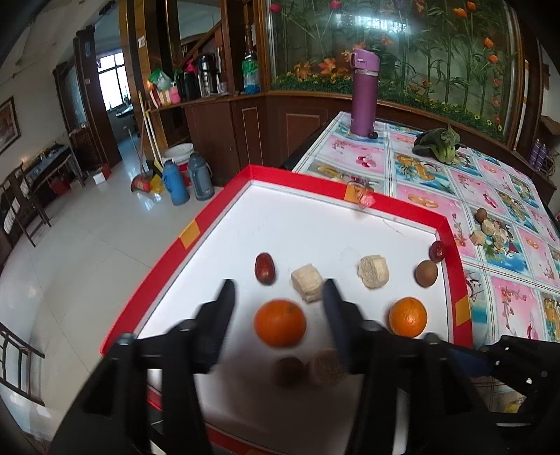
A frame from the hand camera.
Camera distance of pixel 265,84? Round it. Around 118 cm
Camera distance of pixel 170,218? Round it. Around 145 cm
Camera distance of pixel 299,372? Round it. Around 11 cm
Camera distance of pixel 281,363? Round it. Around 11 cm
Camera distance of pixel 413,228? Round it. Around 22 cm
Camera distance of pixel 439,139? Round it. Around 33 cm
